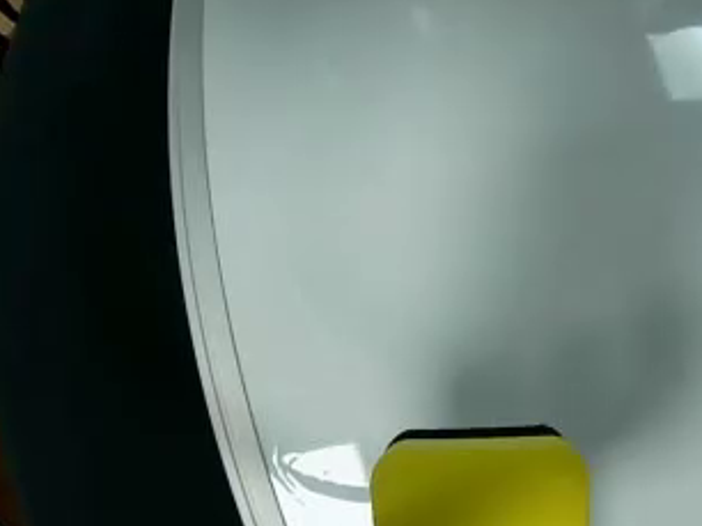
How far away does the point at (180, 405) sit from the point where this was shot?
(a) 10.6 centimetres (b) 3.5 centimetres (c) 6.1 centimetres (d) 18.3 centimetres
d
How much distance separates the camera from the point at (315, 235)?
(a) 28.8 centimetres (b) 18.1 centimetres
b
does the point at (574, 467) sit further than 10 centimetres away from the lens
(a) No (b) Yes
a
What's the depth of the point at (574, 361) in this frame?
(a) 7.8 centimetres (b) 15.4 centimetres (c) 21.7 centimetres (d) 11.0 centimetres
b
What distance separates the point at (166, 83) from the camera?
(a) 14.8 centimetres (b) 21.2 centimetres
b
